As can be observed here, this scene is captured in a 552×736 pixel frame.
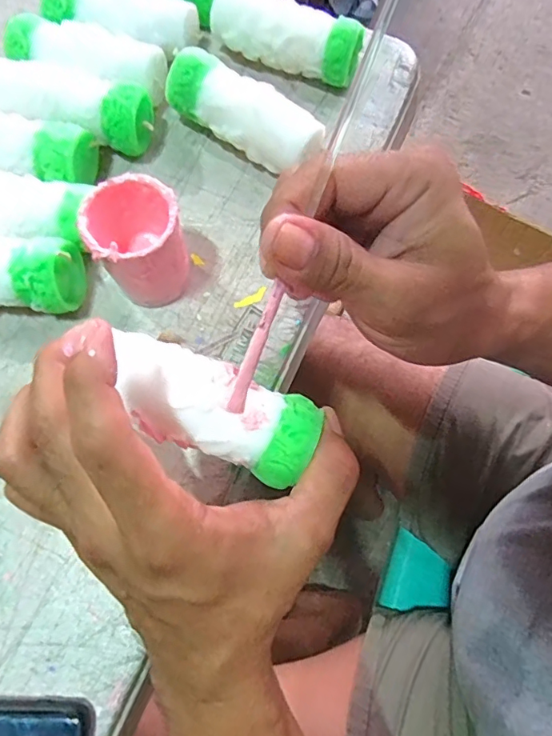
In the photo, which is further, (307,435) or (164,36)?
(164,36)

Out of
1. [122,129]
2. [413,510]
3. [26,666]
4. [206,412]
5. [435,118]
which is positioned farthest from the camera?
[435,118]

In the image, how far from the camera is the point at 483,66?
1397 mm

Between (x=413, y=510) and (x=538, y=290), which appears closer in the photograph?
(x=538, y=290)

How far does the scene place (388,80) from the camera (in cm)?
37.2

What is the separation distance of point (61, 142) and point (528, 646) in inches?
16.17

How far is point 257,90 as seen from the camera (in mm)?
317

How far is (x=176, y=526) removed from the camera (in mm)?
180

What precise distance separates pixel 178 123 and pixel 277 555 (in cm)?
29.9

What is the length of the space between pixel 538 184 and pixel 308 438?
4.295 feet

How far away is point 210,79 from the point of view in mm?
311

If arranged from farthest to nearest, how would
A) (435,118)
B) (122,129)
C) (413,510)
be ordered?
(435,118) → (413,510) → (122,129)

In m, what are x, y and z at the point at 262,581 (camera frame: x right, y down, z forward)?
(-0.006, 0.086, 0.206)

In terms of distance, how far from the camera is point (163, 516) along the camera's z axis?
0.579ft

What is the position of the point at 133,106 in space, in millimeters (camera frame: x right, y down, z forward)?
(-89, -164, 312)

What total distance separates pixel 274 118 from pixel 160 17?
128 mm

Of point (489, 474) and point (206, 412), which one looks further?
point (489, 474)

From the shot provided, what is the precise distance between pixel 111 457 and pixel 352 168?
133 millimetres

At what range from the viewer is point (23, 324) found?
12.07 inches

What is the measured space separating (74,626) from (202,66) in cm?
33.1

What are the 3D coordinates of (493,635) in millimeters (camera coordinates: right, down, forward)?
(142, 174, 332)

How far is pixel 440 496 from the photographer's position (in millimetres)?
507

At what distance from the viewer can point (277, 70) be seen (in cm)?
36.6
